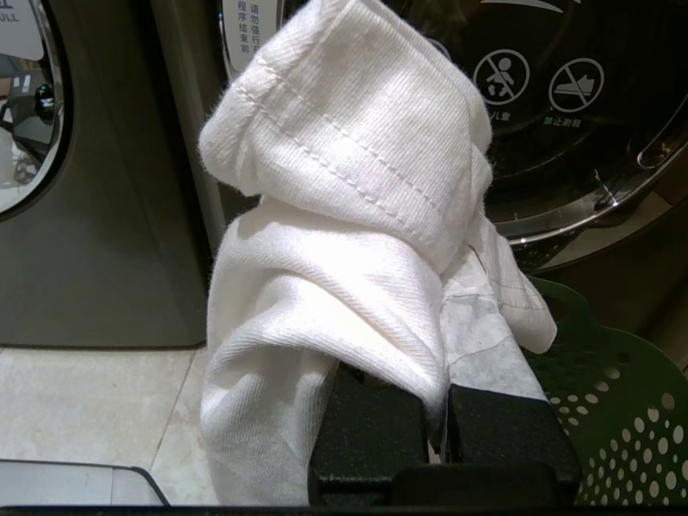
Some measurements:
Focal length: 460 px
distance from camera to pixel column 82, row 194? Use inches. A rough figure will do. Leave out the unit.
24
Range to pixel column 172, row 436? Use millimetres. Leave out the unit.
748
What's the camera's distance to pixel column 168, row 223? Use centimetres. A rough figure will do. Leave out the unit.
66
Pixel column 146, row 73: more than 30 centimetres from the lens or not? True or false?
True.
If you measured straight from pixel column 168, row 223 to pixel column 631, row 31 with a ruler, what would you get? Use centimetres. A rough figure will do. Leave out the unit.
58
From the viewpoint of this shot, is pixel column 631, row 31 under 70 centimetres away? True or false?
True.
